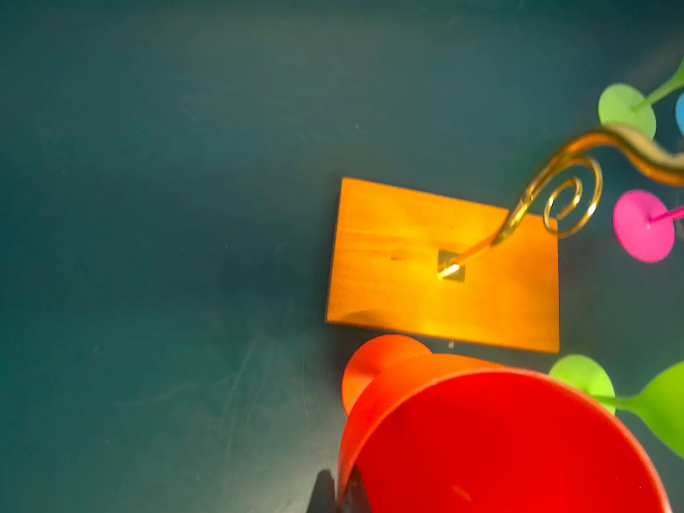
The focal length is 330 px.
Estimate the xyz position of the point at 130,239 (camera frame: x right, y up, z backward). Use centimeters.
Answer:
(-17.6, 1.1, -27.8)

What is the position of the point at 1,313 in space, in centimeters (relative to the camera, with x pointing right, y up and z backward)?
(-26.0, -4.0, -24.8)

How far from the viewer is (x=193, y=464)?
0.24 meters

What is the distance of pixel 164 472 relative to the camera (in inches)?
9.32

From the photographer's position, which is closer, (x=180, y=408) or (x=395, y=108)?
(x=180, y=408)

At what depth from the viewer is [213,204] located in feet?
0.97

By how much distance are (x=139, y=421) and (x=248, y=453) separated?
8.6cm

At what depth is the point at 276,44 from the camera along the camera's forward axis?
1.147ft

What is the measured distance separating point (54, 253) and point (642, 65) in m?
0.64

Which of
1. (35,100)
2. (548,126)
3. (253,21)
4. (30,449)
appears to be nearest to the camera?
(30,449)

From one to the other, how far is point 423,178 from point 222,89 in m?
0.21

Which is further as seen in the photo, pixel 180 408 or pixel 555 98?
pixel 555 98

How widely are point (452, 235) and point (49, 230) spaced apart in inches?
13.26

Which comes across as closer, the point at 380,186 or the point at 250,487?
the point at 250,487

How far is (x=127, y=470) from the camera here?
233 millimetres

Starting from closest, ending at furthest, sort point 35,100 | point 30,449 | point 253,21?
point 30,449, point 35,100, point 253,21

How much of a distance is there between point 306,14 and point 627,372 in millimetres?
460

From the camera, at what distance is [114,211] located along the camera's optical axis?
282mm

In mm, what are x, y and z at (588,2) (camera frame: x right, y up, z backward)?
(292, 278, -439)

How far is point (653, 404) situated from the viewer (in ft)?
0.76

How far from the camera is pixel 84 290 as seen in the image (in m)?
0.26

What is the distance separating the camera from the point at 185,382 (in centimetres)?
25.6

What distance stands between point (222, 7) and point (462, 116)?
10.16 inches
